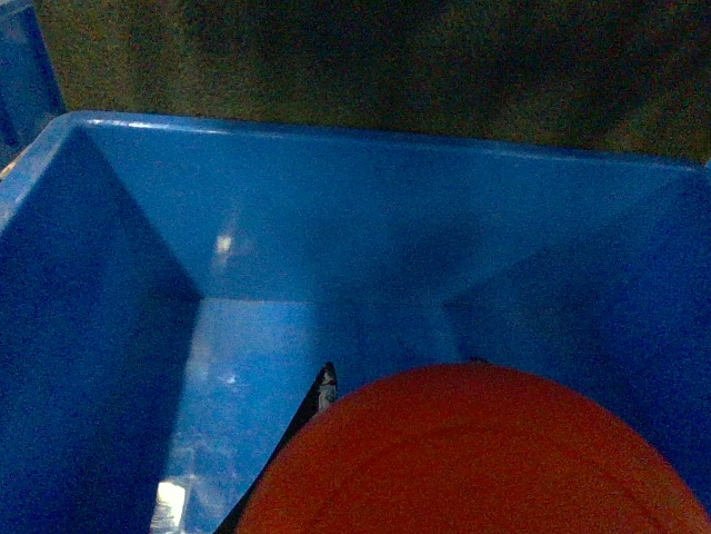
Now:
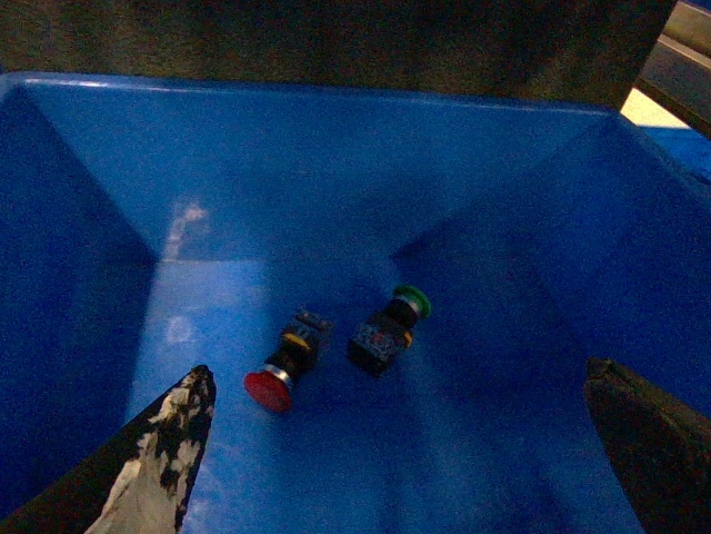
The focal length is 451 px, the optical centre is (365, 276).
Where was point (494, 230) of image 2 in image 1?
[554, 282]
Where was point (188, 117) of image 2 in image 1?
[247, 161]
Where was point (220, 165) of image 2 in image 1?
[275, 208]
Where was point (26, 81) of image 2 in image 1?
[87, 122]
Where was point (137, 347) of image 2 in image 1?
[178, 395]
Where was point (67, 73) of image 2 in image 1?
[128, 113]
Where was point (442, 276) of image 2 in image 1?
[496, 327]
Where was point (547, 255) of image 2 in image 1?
[610, 311]
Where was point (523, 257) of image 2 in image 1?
[582, 310]
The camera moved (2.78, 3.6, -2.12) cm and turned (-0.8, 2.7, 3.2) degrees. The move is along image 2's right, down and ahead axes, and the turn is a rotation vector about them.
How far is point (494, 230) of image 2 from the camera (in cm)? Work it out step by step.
In image 1: (554, 282)
Lens distortion: small
Without the rotation = (554, 282) rotated by (0.8, -2.7, -3.2) degrees = (529, 266)
Parallax in y = 266 - 230 = 36 px
Pixels from centre = 266 - 276 = -10 px
Depth = (focal length * move down - pixels from centre * move ahead) / parallax = (451 * 3.6 - (-10) * (-2.12)) / 36 = (1623.6 - 21.2) / 36 = 1602.4 / 36 = 44.5 cm
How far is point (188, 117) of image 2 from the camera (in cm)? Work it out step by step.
In image 1: (247, 161)
Lens distortion: small
Without the rotation = (247, 161) rotated by (0.8, -2.7, -3.2) degrees = (217, 160)
Parallax in y = 160 - 117 = 43 px
Pixels from centre = 160 - 276 = -116 px
Depth = (focal length * move down - pixels from centre * move ahead) / parallax = (451 * 3.6 - (-116) * (-2.12)) / 43 = (1623.6 - 245.92) / 43 = 1377.68 / 43 = 32.0 cm
